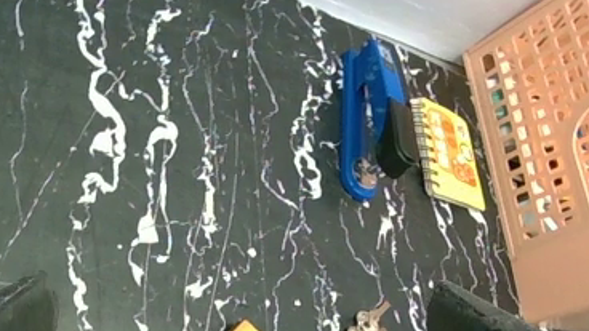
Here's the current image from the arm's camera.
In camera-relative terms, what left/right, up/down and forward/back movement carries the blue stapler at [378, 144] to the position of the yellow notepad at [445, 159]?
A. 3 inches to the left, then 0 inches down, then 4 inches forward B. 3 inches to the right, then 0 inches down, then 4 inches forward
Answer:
B.
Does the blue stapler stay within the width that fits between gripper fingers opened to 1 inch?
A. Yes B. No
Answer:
B.
